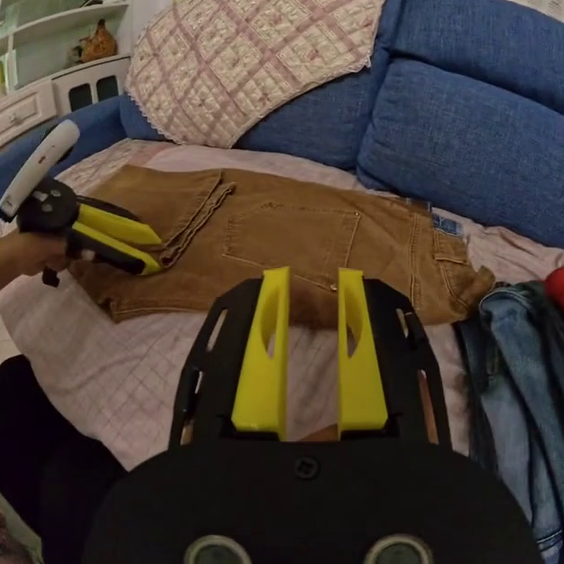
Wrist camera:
the spot at pixel [168, 134] depth estimate (inches) ... 51
camera range to the spot at pixel [443, 176] (inches) ... 28
depth to the spot at pixel [356, 56] (inches) ... 28
point-to-point distance the spot at pixel [133, 352]–the spot at pixel [356, 56] (inches) ... 47
range to the spot at pixel [515, 373] (inches) ... 10
